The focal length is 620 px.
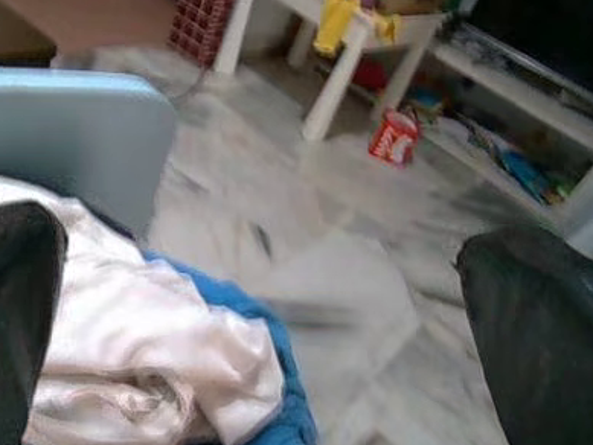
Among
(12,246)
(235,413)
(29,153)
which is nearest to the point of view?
(12,246)

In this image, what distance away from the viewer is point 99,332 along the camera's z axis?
0.258m

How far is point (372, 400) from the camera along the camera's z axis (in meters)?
1.224

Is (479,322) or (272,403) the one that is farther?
(272,403)

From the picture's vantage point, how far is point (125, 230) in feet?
1.285

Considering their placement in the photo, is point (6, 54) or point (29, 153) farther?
point (6, 54)

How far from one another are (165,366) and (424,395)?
1.112m

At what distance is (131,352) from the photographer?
25.9 cm

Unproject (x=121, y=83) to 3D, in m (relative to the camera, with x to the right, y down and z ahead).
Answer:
(-0.127, -0.101, 0.443)

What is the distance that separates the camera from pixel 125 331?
26.6 cm

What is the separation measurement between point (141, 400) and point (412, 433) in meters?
1.040

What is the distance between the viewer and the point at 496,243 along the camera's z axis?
9.9cm

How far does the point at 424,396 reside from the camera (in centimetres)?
128.7

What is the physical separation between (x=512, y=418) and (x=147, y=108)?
1.331ft

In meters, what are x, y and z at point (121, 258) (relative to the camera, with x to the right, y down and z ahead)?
(-0.097, 0.020, 0.335)

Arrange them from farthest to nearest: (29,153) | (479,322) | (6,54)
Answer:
1. (6,54)
2. (29,153)
3. (479,322)

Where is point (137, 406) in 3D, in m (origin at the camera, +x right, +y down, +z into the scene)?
(-0.066, 0.076, 0.252)

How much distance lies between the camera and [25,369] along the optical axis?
0.264 ft

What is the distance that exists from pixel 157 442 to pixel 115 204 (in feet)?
0.859

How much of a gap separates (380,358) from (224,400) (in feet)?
3.536

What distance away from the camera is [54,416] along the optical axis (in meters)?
0.229

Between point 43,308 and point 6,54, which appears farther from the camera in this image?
point 6,54
